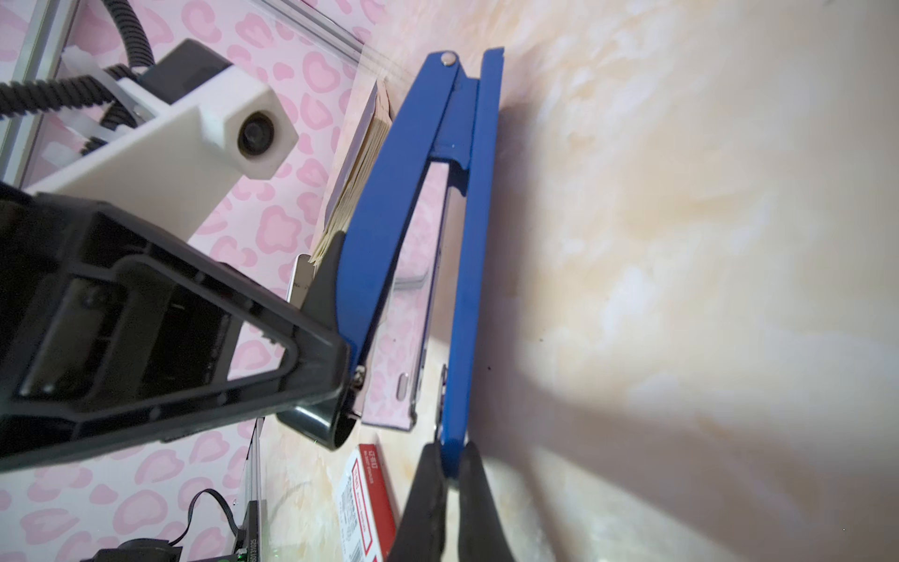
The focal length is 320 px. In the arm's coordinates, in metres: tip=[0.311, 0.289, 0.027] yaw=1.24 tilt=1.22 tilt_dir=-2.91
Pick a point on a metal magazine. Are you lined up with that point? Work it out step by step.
Metal magazine: at (422, 313)
Where the gripper would land, going straight down: (500, 459)
Offset right in the picture ≈ 0.001 m
Offset up in the picture ≈ 0.043 m
Picture right, in the arm's axes = (cos(yaw), sin(yaw)) = (cos(1.24), sin(1.24)) = (0.325, 0.946)
Picture up, in the arm's axes = (-sin(yaw), cos(yaw)) = (-0.946, 0.325)
Move = offset right × picture right + offset up × picture up = 0.001 × (0.325, 0.946) + 0.043 × (-0.946, 0.325) = (-0.040, 0.015) m
Target = tip + move = (0.311, 0.289) + (-0.040, 0.015) = (0.271, 0.304) m
Length of the move = √((-0.040)² + 0.015²) = 0.043 m
Lined up (within 0.02 m)? 0.043 ≥ 0.02, so no
